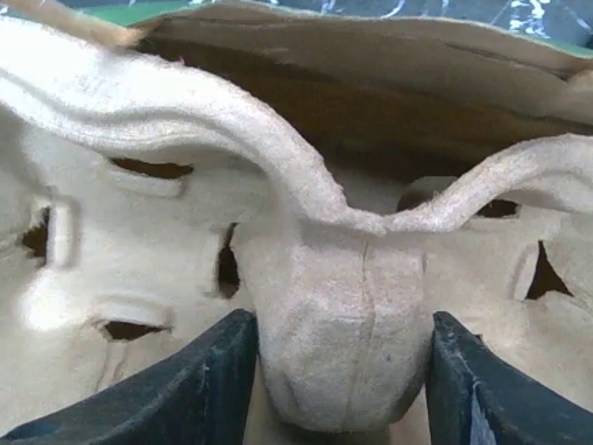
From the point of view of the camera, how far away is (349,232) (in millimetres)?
113

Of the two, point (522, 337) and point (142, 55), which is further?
point (522, 337)

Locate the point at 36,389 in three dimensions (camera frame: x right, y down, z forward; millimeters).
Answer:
(-62, 41, 148)

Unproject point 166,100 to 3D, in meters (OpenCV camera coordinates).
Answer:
(-0.021, -0.020, 0.103)

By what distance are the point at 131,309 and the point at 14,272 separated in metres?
0.028

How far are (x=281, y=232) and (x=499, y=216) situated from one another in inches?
2.15

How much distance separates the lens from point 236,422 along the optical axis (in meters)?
0.127

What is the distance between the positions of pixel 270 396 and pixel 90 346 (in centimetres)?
5.5

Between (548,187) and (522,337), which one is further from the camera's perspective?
(522,337)

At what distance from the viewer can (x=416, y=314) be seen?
0.380 feet

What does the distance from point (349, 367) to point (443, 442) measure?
23mm

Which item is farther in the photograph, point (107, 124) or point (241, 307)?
point (241, 307)

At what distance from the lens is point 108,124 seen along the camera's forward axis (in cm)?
10.6

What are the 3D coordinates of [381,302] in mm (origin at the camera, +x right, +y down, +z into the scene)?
(17, 16, 113)

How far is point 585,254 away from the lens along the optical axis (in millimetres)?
139

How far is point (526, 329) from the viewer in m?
0.150

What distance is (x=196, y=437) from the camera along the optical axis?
9.7cm

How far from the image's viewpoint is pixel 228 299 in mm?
155

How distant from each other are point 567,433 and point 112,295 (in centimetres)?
11.8

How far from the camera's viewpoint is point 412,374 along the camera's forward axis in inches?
4.79
